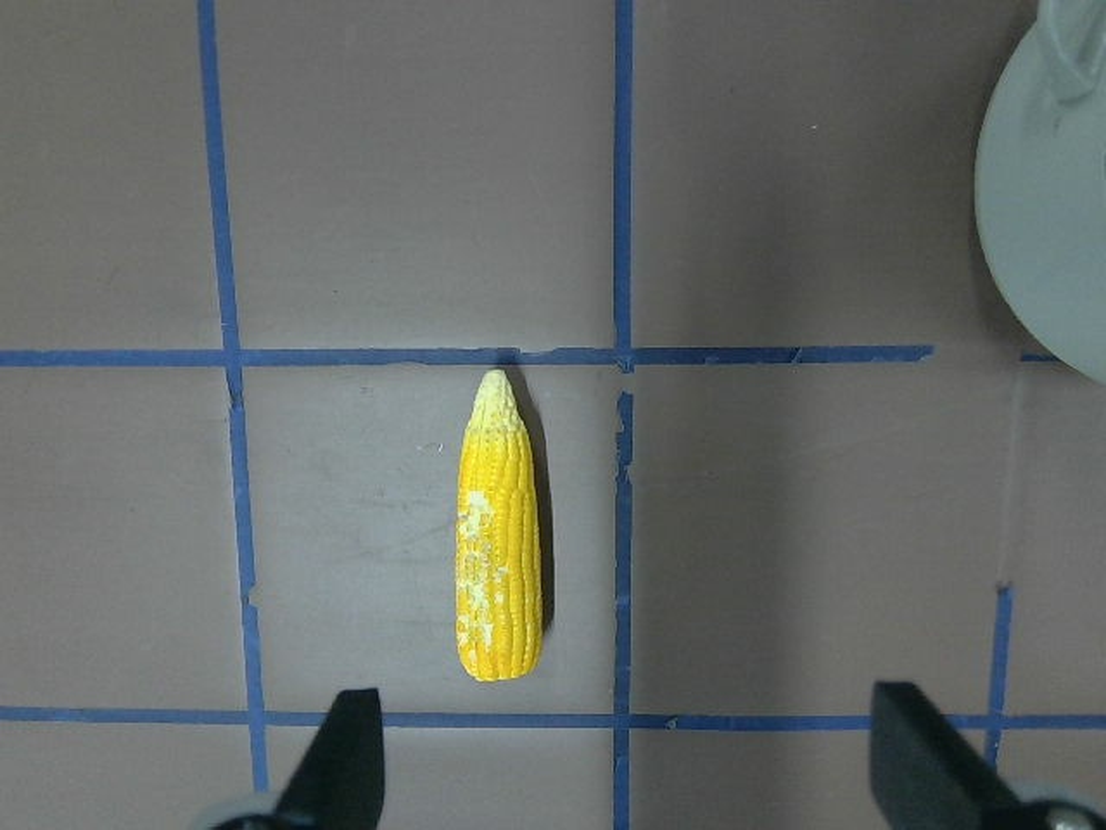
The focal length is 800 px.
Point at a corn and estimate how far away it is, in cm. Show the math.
Pixel: (496, 500)
Endpoints: (499, 370), (499, 678)
Size in the image = 678 - 370 = 308 px
True size ≈ 18.0 cm
Distance from the camera = focal length × true size / size in the image = 800 × 18.0 / 308 = 46.8 cm
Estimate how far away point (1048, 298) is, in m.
0.424
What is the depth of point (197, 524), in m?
0.506
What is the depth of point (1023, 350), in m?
0.474
